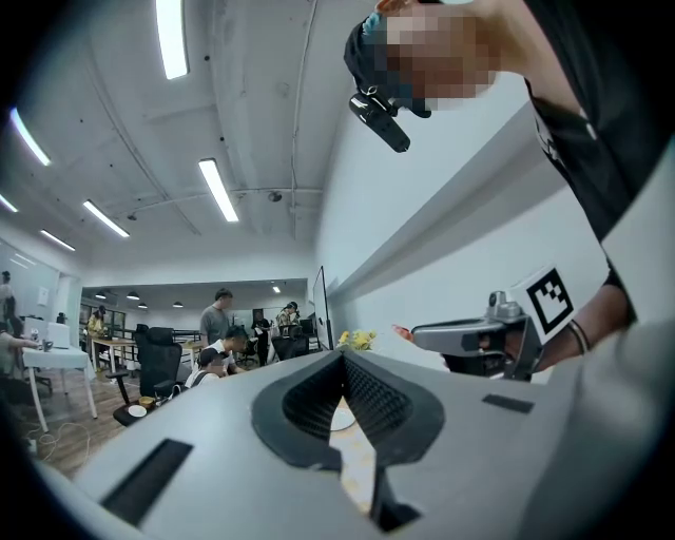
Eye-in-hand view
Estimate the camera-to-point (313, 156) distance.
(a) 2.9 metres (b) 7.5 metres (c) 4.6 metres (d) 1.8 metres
(d)

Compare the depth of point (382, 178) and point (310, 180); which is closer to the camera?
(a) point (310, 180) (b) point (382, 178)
(b)

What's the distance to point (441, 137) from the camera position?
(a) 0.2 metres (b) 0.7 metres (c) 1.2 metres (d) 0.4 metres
(d)

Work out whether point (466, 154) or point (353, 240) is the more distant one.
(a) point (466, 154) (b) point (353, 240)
(b)

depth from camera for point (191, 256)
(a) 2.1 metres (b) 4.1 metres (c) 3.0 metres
(c)

